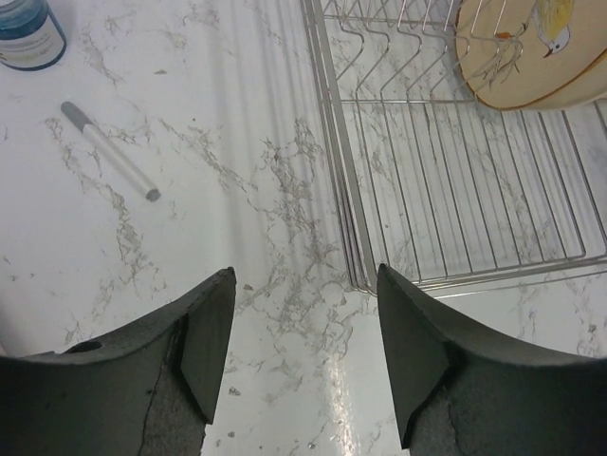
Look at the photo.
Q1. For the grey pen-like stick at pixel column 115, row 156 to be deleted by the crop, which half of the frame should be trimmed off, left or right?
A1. left

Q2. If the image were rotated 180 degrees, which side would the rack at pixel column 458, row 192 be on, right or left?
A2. left

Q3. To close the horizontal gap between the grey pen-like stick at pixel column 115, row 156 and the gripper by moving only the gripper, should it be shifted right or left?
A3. left

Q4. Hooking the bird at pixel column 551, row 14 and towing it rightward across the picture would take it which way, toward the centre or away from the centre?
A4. away from the centre

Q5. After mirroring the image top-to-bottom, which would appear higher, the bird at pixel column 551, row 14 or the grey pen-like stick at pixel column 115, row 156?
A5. the grey pen-like stick

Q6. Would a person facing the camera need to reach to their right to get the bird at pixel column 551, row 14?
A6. no

